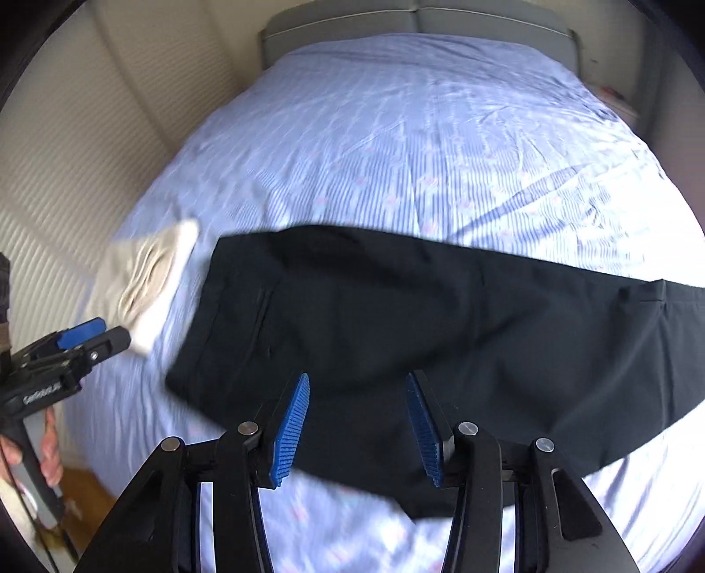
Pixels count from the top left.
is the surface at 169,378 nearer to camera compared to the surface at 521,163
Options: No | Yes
Yes
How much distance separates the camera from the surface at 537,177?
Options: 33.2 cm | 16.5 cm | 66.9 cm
33.2 cm
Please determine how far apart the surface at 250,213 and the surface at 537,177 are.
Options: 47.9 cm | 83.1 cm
47.9 cm
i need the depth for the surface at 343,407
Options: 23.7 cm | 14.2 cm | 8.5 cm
23.7 cm
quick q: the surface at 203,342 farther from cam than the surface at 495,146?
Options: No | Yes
No
